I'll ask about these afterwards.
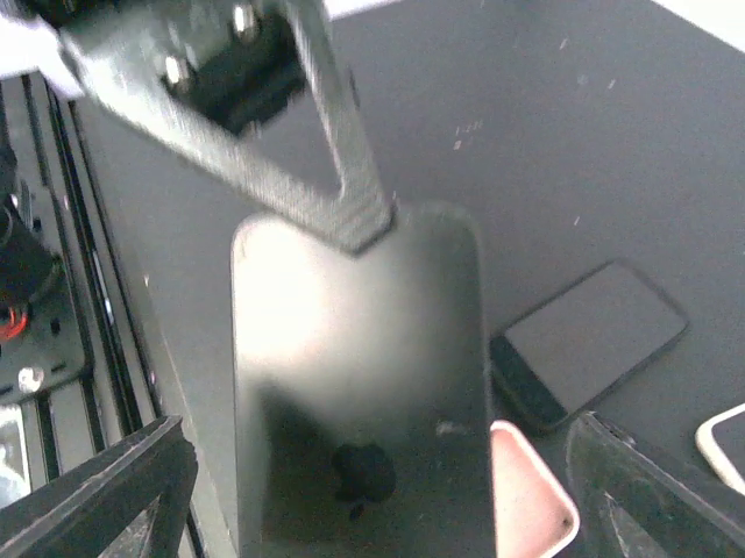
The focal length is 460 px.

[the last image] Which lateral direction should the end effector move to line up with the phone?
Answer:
right
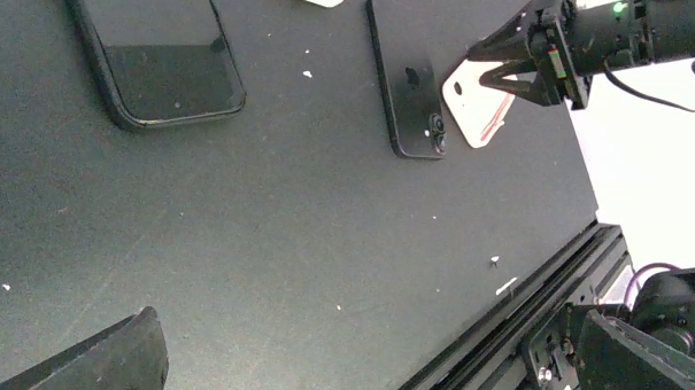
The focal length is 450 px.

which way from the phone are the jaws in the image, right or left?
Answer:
right
